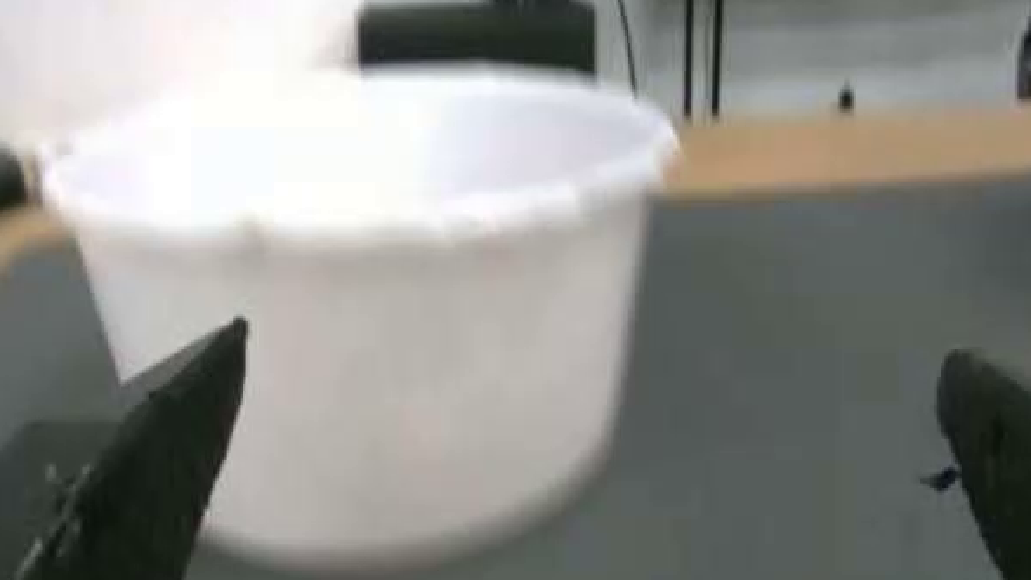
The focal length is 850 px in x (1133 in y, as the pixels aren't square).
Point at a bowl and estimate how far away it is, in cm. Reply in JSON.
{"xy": [368, 294], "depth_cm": 25.1}
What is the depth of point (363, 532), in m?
0.291
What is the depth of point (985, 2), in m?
3.143
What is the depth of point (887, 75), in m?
3.180
